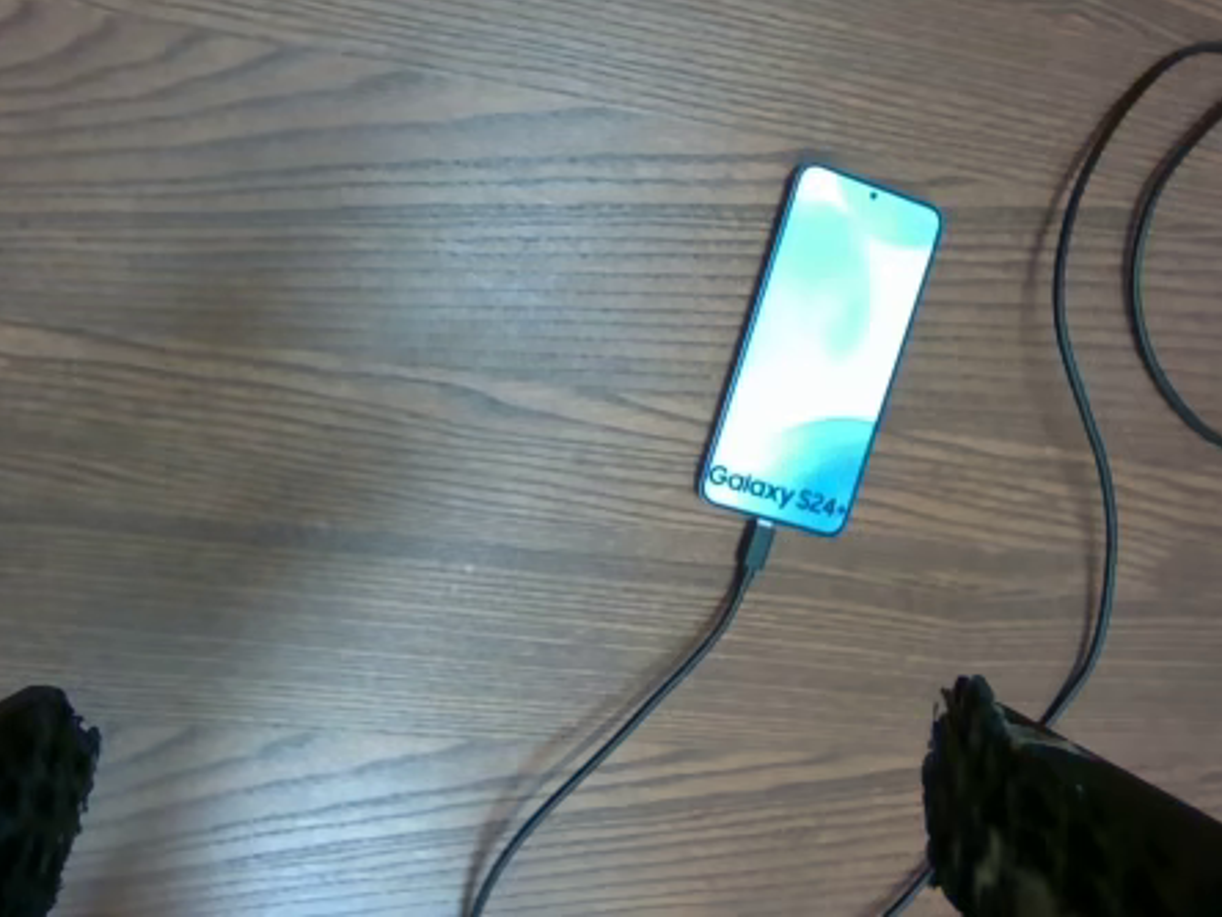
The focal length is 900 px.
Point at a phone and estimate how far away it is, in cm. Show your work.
Pixel: (857, 232)
Endpoints: (770, 518), (873, 184)
Apparent span = √((873 − 770)² + (518 − 184)²) = 350 px
True span ≈ 15.6 cm
Distance = focal length × true span ÷ apparent span = 900 × 15.6 ÷ 350 = 40.1 cm
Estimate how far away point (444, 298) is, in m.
0.377
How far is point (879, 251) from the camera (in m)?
0.401
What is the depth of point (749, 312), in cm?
40.3
